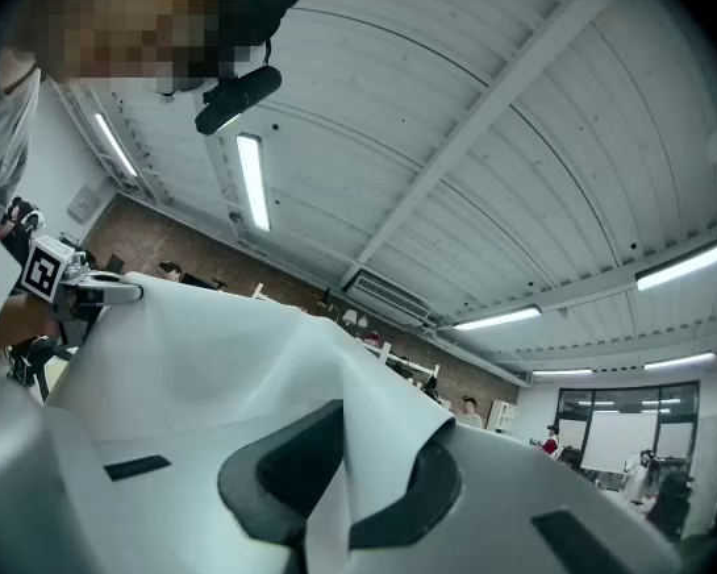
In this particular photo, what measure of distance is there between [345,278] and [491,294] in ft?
6.87

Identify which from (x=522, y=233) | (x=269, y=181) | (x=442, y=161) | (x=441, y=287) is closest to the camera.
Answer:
(x=442, y=161)

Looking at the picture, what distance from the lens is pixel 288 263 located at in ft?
10.56

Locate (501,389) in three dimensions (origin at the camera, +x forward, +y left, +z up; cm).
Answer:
(416.1, -374.3, -253.9)

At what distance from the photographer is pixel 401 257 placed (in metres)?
2.45

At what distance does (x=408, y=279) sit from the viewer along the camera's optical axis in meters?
2.84

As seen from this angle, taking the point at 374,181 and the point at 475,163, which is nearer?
the point at 475,163

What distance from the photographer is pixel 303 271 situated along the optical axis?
325.1 cm

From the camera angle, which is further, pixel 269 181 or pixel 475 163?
pixel 269 181

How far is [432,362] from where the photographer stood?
3.68 metres

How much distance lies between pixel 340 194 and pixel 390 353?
7.319 feet

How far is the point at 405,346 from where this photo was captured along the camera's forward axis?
3.58 meters

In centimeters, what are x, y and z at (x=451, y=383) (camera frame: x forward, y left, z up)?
(369.4, -198.1, -198.4)

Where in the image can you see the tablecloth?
(226, 349)

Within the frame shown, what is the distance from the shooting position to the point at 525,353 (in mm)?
3269

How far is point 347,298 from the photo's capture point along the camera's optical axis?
11.205 ft

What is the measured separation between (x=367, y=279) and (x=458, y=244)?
1.30m

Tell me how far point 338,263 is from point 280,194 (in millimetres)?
1357
